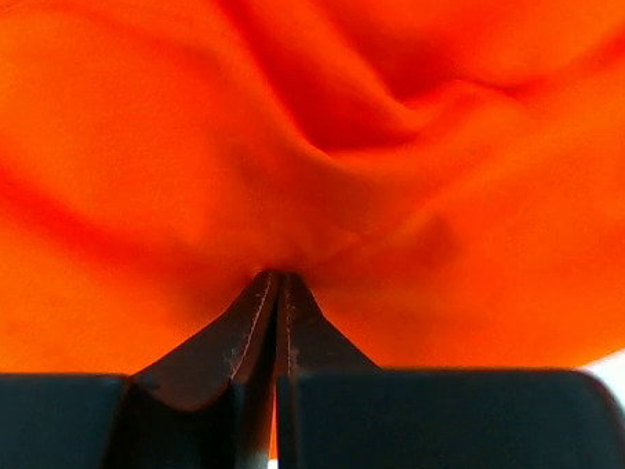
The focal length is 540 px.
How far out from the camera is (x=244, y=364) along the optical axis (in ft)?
0.27

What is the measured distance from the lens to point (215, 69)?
0.13m

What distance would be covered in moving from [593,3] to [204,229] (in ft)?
0.34

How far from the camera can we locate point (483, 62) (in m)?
0.12

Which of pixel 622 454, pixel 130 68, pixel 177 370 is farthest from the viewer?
pixel 130 68

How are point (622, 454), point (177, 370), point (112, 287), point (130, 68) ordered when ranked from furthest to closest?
point (112, 287) → point (130, 68) → point (177, 370) → point (622, 454)

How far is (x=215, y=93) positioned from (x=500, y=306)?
3.63 inches

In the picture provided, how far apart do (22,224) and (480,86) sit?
0.399 ft

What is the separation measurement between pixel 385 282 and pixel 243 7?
0.08m

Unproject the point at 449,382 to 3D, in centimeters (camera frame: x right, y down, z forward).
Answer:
(0.9, 0.9, 3.4)

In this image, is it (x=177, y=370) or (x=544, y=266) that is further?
(x=544, y=266)

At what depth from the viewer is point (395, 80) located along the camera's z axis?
12.7cm

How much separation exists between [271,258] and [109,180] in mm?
46

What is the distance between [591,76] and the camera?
12.3cm

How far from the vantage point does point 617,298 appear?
143mm

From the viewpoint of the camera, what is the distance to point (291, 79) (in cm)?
12.6

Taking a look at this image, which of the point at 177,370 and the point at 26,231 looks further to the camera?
the point at 26,231

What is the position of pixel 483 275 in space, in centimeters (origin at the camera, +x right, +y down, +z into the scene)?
(4.5, 1.1, 14.3)

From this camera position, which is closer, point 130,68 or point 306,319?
point 306,319

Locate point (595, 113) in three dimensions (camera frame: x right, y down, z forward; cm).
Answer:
(6.6, -2.8, 12.5)

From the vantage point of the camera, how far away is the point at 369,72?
0.12 m

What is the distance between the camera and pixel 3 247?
0.14 m
